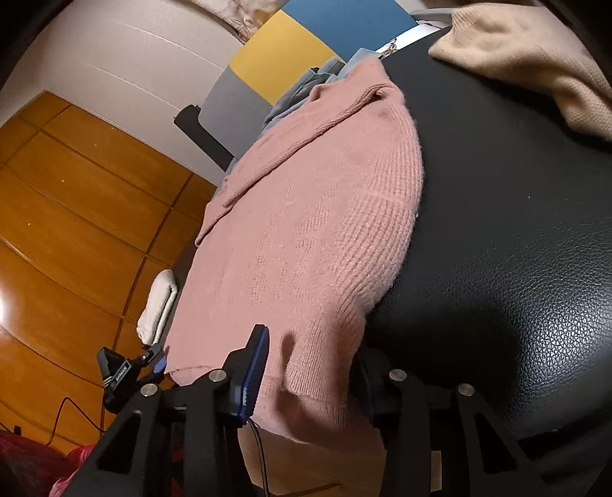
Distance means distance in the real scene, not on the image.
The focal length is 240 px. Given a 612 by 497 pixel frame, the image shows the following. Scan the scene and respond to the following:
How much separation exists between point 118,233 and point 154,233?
0.776 feet

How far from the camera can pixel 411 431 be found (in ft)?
0.167

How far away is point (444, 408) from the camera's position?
0.198ft

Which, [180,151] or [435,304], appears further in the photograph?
[180,151]

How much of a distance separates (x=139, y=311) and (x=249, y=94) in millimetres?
1203

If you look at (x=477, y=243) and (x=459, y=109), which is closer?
(x=477, y=243)

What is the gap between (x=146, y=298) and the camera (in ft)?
3.417

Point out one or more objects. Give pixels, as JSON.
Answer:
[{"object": "crumpled beige knit garment", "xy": [536, 57]}]

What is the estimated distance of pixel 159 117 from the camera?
1110 mm

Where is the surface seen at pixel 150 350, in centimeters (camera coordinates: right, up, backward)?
(-26.0, -13.9, -31.4)

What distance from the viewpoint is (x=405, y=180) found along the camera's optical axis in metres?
0.129

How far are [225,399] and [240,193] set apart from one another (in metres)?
0.390

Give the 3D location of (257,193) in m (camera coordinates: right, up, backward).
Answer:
(-0.074, 0.112, -0.340)

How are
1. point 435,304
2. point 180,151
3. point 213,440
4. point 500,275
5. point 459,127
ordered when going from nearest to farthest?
point 213,440, point 500,275, point 435,304, point 459,127, point 180,151

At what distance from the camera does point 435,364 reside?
0.087 meters

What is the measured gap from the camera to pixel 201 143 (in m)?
1.154

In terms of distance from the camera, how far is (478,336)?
0.252ft

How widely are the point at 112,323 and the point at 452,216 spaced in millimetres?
1323
